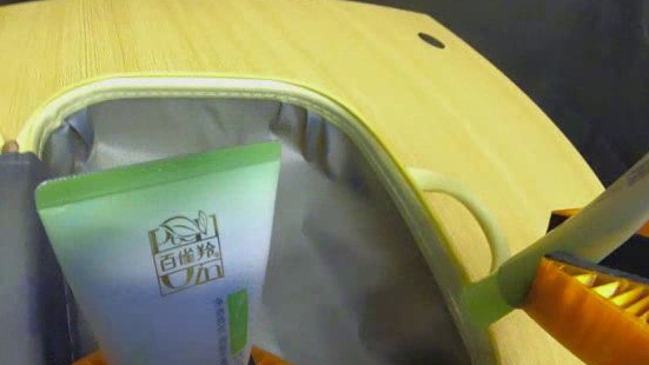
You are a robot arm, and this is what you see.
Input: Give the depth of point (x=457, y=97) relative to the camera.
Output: 53.0 cm
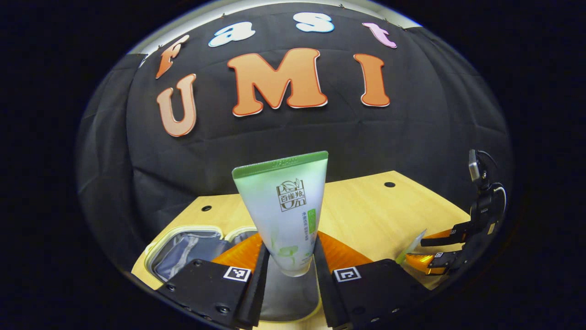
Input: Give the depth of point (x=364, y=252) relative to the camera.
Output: 27.5 cm
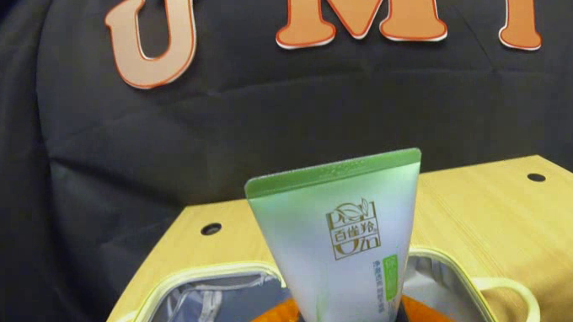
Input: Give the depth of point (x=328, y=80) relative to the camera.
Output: 57.6 cm
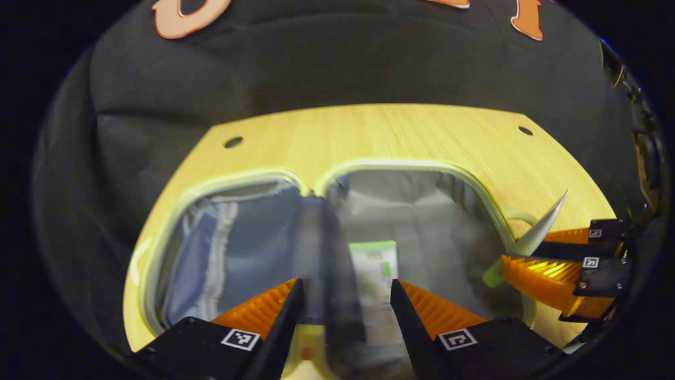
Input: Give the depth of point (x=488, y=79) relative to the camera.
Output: 44.7 cm
